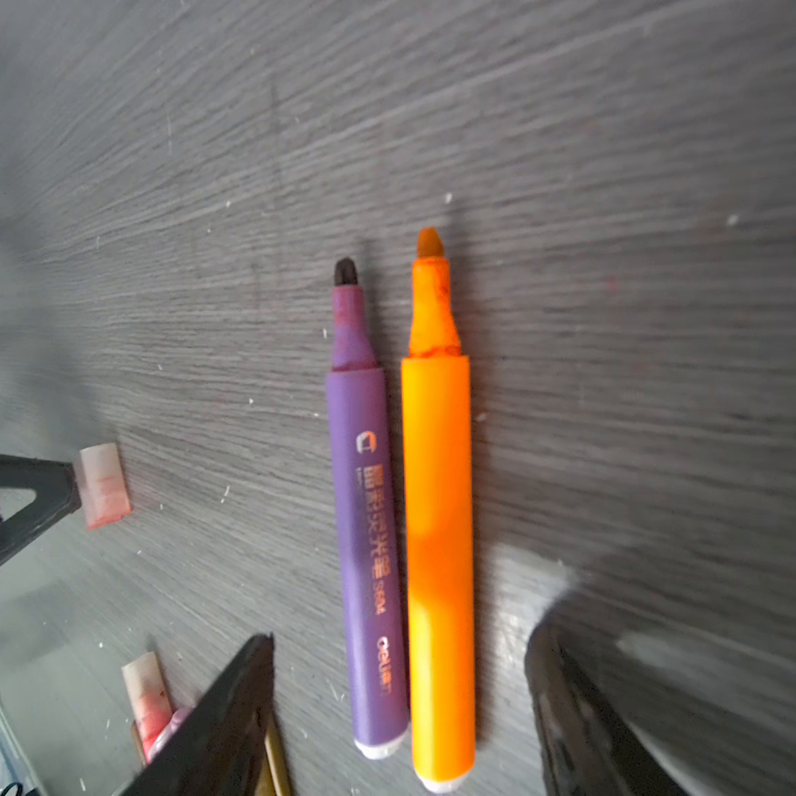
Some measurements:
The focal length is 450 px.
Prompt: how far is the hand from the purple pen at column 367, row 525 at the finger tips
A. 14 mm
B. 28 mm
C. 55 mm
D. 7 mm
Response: B. 28 mm

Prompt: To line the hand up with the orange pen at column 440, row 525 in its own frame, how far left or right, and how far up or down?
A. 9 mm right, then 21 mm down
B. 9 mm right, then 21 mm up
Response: B. 9 mm right, then 21 mm up

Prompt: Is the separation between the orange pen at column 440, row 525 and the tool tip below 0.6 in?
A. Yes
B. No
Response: B. No

